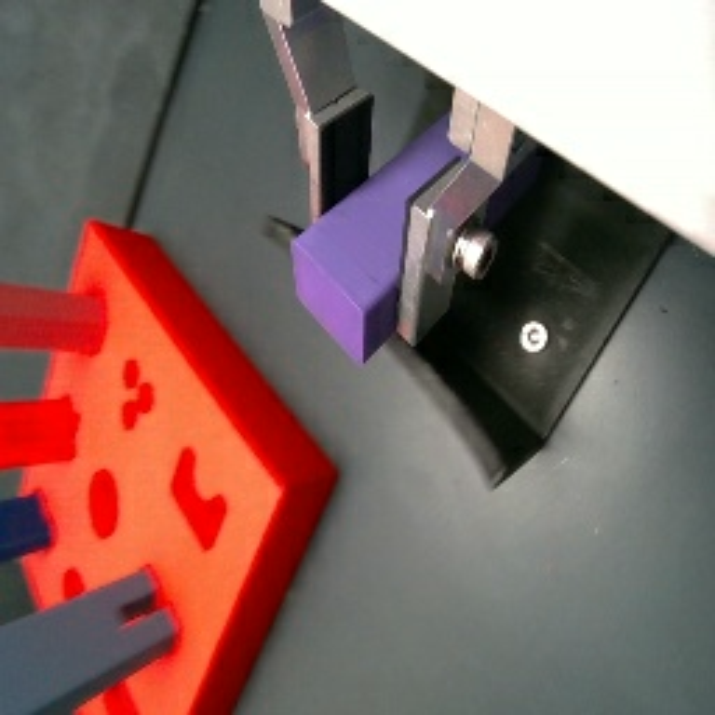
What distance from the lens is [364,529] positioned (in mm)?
243

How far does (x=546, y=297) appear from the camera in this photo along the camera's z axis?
0.187 m

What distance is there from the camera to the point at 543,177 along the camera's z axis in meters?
0.188

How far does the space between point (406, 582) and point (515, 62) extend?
0.665ft

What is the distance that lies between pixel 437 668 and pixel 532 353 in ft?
0.418

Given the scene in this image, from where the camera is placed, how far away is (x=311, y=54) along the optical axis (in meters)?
0.129

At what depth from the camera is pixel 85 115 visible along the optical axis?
0.335 meters

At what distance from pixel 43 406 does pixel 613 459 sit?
1.156 feet

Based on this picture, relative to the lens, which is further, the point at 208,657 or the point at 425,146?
the point at 208,657

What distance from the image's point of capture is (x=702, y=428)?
0.163m

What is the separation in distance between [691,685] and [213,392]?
0.232 meters

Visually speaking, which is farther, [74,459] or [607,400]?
[74,459]

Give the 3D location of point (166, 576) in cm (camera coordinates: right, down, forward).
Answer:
(-10.9, 9.7, 26.0)

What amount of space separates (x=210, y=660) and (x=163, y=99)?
0.303m

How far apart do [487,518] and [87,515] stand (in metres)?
0.275

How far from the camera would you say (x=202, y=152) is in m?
0.324

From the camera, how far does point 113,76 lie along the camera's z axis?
0.329 meters

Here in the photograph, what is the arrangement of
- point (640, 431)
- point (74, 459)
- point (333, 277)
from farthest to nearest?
point (74, 459) → point (640, 431) → point (333, 277)

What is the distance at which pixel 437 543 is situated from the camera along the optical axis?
220 millimetres

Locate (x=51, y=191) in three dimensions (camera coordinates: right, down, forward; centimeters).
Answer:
(-24.1, -10.3, 35.1)

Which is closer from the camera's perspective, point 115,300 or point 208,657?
point 208,657

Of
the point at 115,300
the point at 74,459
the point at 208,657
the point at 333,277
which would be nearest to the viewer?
the point at 333,277

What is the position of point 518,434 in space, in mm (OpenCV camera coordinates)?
(65, 21, 168)
